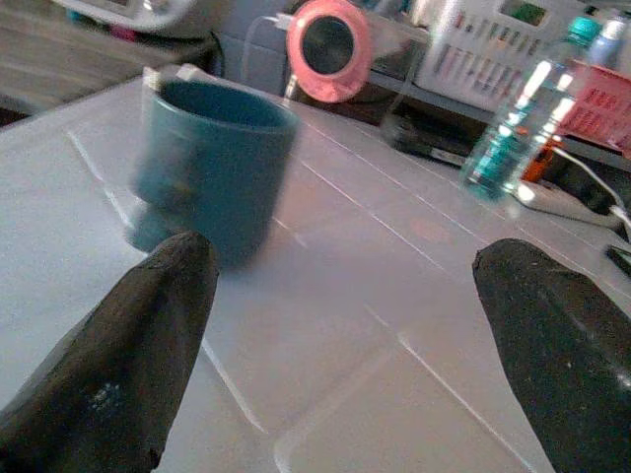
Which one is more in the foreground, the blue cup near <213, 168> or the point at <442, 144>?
The blue cup near <213, 168>.
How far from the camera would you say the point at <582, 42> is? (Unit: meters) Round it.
0.44 m.
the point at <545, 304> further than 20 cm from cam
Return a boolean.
False
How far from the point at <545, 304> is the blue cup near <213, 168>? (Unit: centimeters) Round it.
16 cm.
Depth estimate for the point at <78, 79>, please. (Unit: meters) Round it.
0.43 m.
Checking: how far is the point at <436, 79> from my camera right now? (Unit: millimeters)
624 mm.
